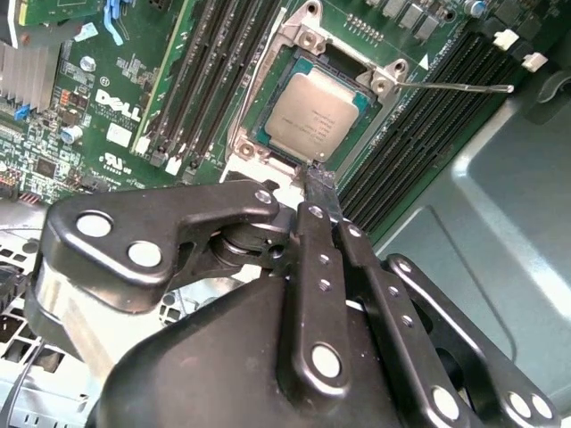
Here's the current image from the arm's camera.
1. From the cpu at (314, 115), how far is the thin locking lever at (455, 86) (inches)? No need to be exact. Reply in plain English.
They're about 3 in apart.
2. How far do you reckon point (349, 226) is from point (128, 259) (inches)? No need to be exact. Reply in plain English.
3 in
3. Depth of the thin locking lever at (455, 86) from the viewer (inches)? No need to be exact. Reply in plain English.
About 6 in.
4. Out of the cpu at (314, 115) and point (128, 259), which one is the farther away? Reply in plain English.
It would be the cpu at (314, 115).
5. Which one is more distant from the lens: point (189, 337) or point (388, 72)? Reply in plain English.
Point (388, 72), I'd say.
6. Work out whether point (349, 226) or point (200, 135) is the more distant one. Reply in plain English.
My answer is point (200, 135).
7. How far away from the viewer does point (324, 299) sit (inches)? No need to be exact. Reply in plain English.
3 in from the camera.
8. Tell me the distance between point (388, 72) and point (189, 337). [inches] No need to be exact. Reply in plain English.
About 7 in apart.
